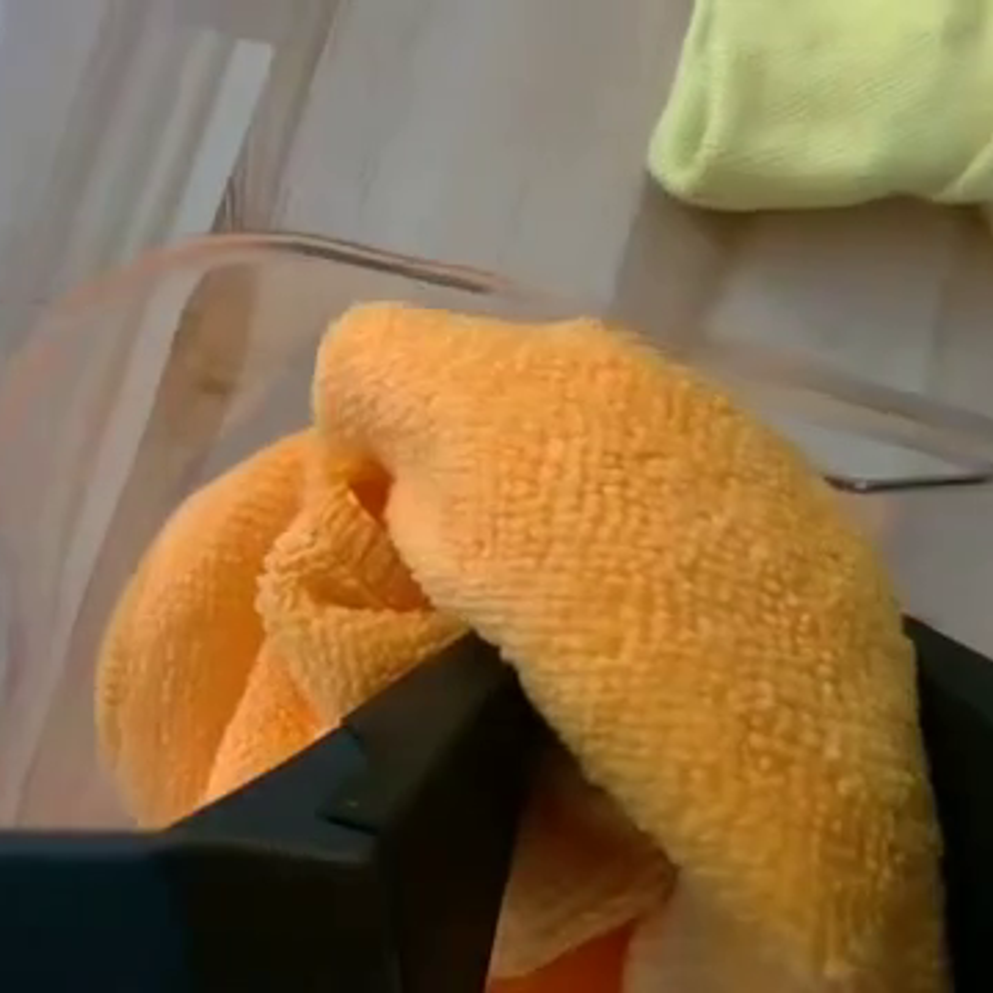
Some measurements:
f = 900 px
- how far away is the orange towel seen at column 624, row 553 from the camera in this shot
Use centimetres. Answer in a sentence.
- The camera is separated from the orange towel seen at column 624, row 553 by 8.5 centimetres.
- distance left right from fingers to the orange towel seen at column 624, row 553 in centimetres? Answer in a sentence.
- With respect to the gripper tips, the lateral displacement of the orange towel seen at column 624, row 553 is 1.0 centimetres to the left.
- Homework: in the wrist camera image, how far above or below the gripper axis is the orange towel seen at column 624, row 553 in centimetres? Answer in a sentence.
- The up/down move of the end effector in its own frame that lines it up with the orange towel seen at column 624, row 553 is 2.2 centimetres up.
